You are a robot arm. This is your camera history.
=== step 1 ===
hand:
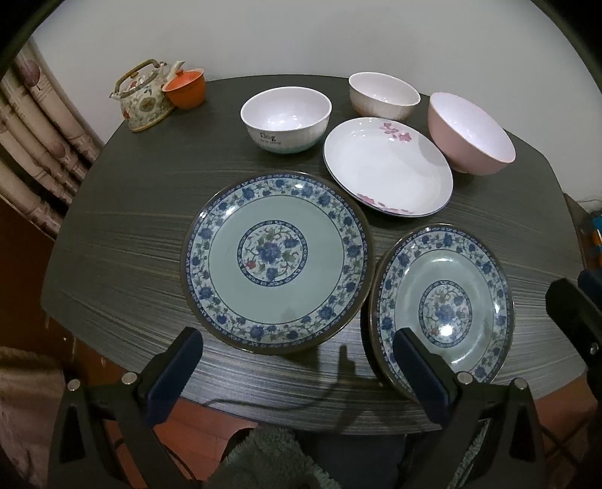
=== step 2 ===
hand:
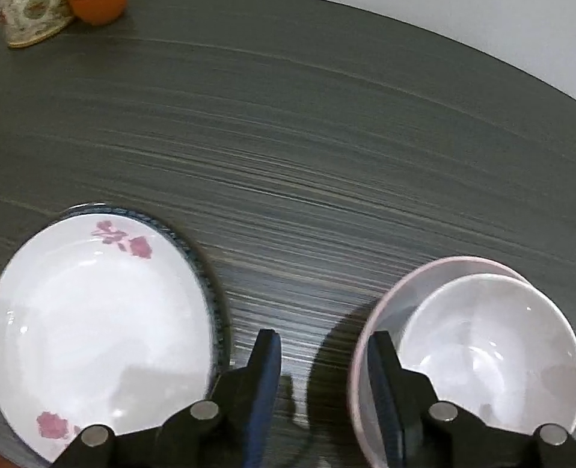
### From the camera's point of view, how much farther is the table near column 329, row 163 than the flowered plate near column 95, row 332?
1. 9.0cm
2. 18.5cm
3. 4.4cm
1

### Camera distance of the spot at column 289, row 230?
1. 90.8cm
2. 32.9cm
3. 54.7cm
2

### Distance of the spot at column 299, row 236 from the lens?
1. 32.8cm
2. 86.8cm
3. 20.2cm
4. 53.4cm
1

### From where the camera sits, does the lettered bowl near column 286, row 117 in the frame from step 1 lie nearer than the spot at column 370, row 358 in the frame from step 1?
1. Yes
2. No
2

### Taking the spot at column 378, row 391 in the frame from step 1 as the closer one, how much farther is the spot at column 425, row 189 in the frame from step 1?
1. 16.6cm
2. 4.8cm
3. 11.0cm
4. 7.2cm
4

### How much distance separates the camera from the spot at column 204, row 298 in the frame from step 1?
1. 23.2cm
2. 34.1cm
1

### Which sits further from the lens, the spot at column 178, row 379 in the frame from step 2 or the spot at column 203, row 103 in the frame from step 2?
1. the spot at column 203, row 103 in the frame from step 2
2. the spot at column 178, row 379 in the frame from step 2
1

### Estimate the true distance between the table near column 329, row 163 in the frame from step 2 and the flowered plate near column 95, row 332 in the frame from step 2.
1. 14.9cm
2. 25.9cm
2

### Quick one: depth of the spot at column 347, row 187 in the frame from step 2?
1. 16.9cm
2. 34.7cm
2

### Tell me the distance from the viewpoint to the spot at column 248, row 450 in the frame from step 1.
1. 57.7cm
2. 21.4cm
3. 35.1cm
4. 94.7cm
2

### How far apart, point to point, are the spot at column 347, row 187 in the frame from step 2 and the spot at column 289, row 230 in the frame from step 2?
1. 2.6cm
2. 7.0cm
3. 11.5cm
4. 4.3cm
2

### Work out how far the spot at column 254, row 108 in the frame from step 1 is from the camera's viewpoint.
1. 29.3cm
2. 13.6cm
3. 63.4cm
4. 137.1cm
1

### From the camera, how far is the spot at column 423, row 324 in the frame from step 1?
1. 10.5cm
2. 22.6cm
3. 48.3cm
2

